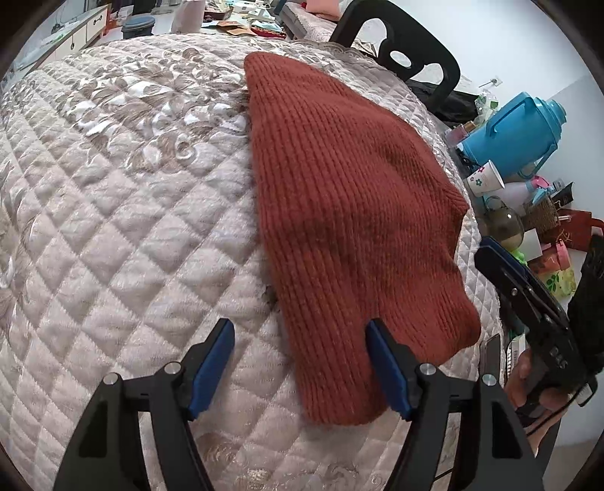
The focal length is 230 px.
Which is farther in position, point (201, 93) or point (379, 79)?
point (379, 79)

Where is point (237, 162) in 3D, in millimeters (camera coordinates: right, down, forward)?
(-43, -69, 152)

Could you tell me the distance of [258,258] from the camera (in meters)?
0.135

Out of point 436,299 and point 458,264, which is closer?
point 436,299

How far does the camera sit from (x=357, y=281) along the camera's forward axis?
0.113 meters

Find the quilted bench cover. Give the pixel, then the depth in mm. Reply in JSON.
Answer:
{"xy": [124, 211], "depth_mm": 111}

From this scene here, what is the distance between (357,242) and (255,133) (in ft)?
0.298

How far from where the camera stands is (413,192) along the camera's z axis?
5.85 inches

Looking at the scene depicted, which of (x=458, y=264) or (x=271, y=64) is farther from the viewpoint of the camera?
(x=458, y=264)

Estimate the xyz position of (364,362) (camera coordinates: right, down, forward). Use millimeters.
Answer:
(32, 50, 102)

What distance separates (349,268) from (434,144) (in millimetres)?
373

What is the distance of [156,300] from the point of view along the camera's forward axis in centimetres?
10.4

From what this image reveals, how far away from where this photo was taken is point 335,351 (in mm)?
103

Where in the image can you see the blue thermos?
(517, 132)

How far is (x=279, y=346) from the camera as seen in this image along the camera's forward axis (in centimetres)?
12.5

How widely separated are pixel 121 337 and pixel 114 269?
0.038m

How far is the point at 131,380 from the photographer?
0.204 ft

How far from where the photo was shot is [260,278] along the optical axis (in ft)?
0.432

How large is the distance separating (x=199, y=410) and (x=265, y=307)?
73 mm
